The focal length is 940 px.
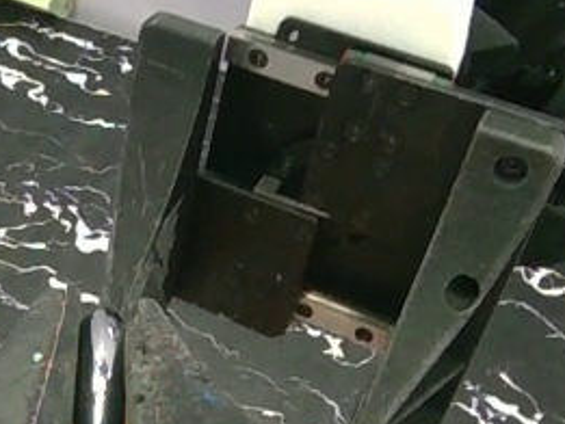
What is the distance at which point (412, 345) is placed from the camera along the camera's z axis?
24.4 cm

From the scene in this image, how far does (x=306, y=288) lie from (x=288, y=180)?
0.114ft

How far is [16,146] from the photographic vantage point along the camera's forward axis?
0.778 m

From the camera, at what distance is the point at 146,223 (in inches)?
10.00

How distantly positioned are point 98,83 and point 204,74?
0.618m

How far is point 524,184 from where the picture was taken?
0.240m

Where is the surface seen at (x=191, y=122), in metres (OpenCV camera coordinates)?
(-0.025, -0.024, 0.253)

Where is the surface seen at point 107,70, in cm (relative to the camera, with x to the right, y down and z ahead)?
(-16.5, -13.2, 85.7)

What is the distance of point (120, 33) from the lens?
0.934 m

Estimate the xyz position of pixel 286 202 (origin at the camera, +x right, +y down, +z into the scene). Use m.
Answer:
(0.000, -0.003, 0.279)

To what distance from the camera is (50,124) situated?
0.800 meters

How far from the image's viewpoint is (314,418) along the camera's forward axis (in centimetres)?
66.8

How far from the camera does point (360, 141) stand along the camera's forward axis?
26.2 cm

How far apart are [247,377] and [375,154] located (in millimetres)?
441

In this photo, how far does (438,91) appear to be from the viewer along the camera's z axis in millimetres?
248

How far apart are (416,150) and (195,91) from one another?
60mm
